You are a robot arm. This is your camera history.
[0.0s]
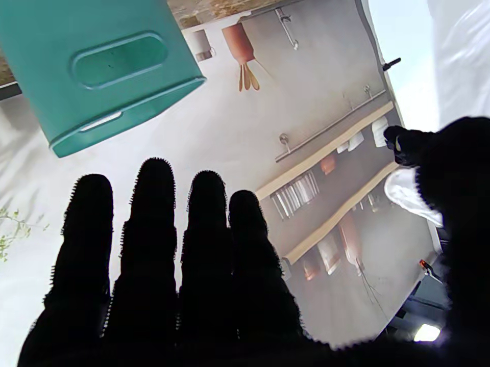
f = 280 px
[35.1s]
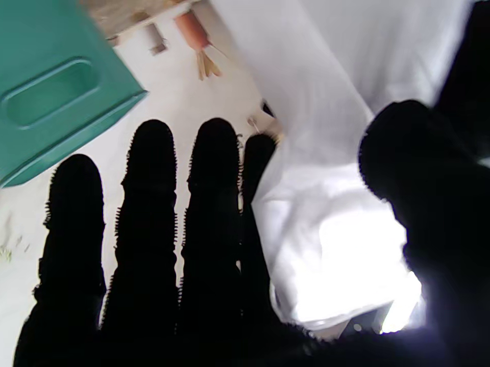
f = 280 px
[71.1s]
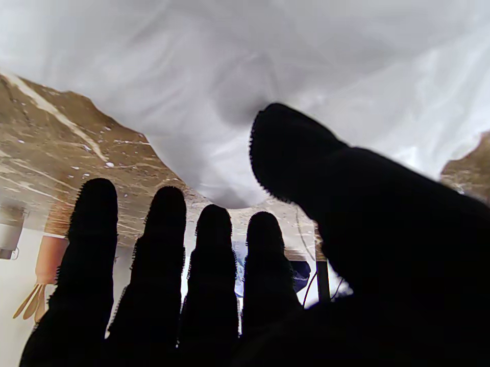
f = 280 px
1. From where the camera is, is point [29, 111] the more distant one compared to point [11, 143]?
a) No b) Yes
a
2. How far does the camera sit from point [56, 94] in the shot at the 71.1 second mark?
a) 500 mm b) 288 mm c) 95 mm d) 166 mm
c
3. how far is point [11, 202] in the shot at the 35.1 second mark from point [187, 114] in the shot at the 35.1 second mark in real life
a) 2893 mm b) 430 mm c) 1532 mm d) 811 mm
b
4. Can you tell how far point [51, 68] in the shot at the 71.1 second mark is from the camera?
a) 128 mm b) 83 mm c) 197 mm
b
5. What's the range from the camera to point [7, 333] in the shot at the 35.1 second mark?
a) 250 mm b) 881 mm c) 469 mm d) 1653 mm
c
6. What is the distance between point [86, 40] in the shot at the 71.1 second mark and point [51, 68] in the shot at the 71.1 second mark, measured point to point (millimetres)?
21 mm
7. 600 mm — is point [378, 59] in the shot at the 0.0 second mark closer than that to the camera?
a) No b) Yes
a
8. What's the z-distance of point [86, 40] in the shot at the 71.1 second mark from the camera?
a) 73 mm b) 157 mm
a
